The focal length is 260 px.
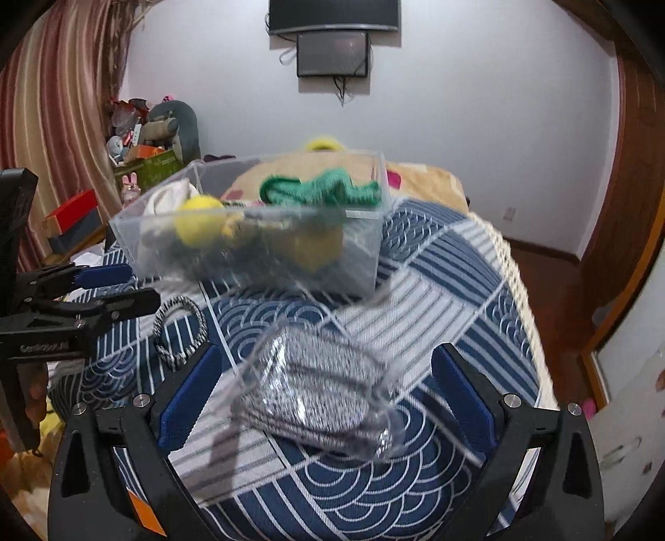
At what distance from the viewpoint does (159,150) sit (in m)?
1.26

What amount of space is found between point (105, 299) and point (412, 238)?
24.4cm

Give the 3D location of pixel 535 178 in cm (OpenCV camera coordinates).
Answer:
(139.2, -64.6, 118.4)

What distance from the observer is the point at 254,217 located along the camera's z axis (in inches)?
6.31

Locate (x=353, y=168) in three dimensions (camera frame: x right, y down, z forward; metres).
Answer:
(0.033, -0.125, 0.281)

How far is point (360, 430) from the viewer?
3.81 inches

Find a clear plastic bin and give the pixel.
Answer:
(366,266)

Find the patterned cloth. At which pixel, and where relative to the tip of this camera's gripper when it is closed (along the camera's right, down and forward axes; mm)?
[457, 258], offset (109, -51, 64)

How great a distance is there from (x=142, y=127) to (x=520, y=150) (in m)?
2.53

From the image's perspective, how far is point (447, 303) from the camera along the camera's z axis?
0.543ft

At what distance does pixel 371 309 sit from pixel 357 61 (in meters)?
1.43

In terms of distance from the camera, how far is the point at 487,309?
0.498ft

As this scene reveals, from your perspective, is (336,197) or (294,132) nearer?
(336,197)

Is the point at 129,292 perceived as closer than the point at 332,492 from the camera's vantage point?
No

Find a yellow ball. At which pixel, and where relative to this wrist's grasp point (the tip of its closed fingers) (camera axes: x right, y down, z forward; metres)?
[200,223], offset (-0.093, -0.075, 0.042)

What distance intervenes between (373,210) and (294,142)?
5.027 ft

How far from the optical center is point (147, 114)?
50.72 inches

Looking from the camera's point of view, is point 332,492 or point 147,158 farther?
point 147,158

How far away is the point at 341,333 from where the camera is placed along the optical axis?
166 mm

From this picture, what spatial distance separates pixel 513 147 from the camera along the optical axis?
1121 millimetres
